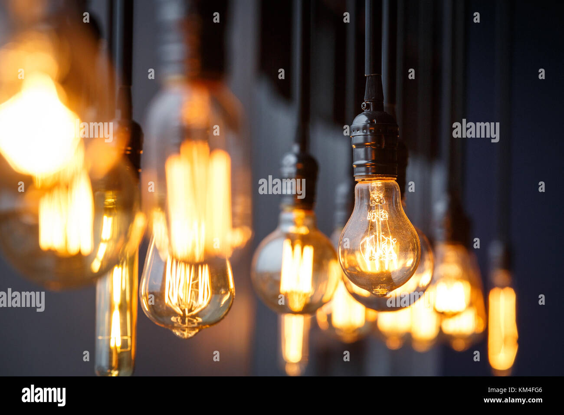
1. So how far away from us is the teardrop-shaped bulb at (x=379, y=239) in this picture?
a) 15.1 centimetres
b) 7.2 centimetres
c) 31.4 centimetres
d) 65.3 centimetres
d
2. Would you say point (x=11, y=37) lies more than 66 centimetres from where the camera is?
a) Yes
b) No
b
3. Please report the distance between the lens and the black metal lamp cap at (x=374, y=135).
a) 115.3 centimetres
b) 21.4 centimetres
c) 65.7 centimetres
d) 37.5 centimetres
c
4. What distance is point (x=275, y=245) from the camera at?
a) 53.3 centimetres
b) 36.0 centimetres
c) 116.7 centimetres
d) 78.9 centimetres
d
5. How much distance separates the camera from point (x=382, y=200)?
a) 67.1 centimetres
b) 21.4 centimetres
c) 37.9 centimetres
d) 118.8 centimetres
a
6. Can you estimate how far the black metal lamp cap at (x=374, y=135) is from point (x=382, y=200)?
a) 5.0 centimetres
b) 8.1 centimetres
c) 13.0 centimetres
a
